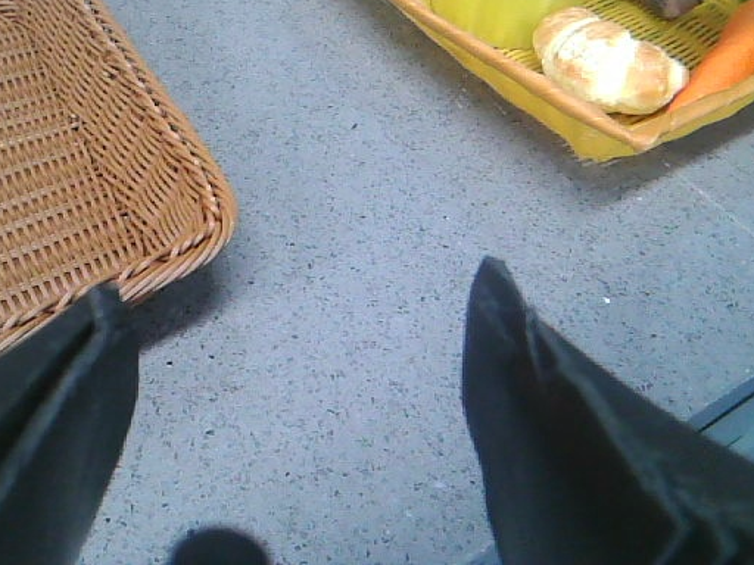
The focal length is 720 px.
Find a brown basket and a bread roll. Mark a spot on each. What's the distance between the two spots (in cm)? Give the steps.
Brown basket: pixel (25, 168), depth ≈ 40.9 cm
Bread roll: pixel (588, 53), depth ≈ 43.2 cm
Difference across the image ≈ 33.3 cm
Depth difference = 43.2 − 40.9 = 2.3 cm
Straight-line distance = √(difference across the image² + depth difference²) = √(33.3² + 2.3²) = 33.4 cm
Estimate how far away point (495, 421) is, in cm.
10.1
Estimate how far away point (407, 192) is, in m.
0.426
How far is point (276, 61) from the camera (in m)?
0.512
